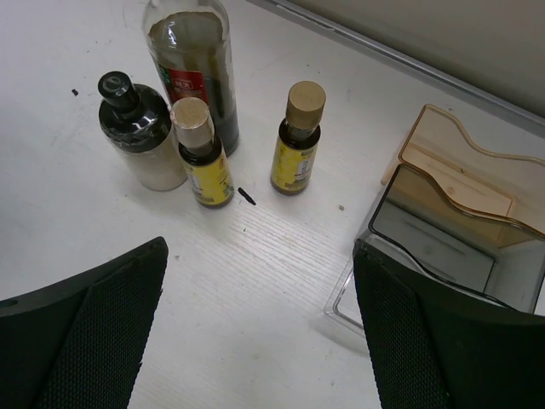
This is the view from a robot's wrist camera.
depth gap point <359, 211> vs point <160, 151>: 7.2 cm
depth to the red label at <187, 83>: 26.1 cm
point <523, 169> depth value: 36.6 cm
which nearer point <529, 311> or point <410, 242>: Point <529, 311>
